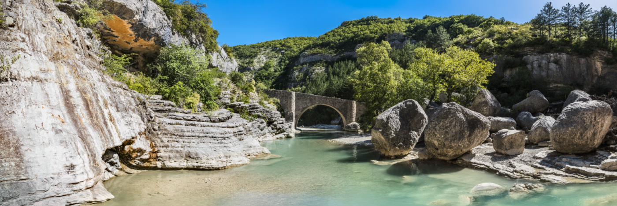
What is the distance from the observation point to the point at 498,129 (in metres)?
15.5

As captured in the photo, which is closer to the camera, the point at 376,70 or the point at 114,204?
the point at 114,204

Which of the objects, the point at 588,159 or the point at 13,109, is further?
the point at 588,159

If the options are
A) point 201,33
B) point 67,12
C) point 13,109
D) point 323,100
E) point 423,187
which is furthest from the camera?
point 323,100

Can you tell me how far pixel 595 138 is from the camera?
32.1ft

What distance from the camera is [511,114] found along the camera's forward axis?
19.0 metres

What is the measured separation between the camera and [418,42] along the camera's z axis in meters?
54.2

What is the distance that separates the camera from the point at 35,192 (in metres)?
5.42

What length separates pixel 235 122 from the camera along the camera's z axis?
48.9ft

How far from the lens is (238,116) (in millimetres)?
17344

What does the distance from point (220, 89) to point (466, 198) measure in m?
17.9

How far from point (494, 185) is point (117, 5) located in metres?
19.6

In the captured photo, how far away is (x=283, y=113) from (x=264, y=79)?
929 inches

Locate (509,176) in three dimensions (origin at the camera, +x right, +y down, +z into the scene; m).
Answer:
(6.71, 2.45, 9.60)

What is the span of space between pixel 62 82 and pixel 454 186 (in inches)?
440

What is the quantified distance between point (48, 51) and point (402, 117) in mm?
12861

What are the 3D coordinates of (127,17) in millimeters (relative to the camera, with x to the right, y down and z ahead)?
(-10618, -5006, 16859)

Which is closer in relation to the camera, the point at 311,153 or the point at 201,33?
the point at 311,153

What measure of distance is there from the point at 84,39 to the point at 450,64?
20031 millimetres

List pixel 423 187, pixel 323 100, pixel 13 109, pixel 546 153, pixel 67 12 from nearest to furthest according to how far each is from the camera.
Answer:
pixel 13 109 < pixel 423 187 < pixel 546 153 < pixel 67 12 < pixel 323 100

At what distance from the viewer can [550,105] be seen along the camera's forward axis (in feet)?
74.0

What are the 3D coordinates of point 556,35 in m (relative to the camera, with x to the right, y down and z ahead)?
(27.09, -7.35, 31.41)

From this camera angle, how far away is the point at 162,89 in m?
14.5
